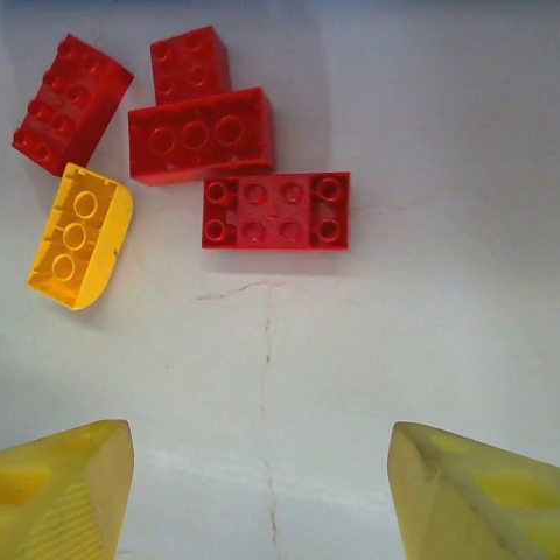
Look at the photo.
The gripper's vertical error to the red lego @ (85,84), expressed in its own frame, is 5.8 cm up.
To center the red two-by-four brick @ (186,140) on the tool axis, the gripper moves 3.3 cm to the left and 3.7 cm up.
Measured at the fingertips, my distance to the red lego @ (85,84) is 19.6 cm.
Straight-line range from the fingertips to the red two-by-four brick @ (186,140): 14.6 cm.
